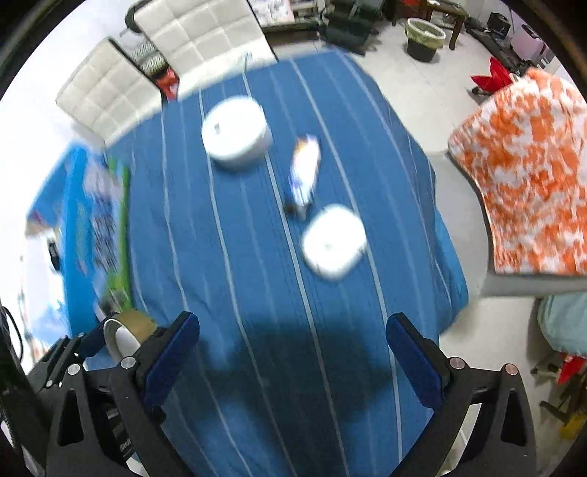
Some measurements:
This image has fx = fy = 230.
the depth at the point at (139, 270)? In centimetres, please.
Approximately 24.7 centimetres.

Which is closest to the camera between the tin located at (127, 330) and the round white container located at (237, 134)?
The tin.

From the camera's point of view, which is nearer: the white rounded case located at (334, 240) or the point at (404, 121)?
The white rounded case located at (334, 240).

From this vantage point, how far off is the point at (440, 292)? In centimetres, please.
Approximately 40.3 centimetres.

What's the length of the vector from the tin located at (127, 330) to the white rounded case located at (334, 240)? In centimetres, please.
Approximately 17.1 centimetres.

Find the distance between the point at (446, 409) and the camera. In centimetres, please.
Approximately 4.2 centimetres.

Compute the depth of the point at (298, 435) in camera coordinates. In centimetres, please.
Approximately 19.3 centimetres.

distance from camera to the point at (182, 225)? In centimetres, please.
Approximately 23.8 centimetres.

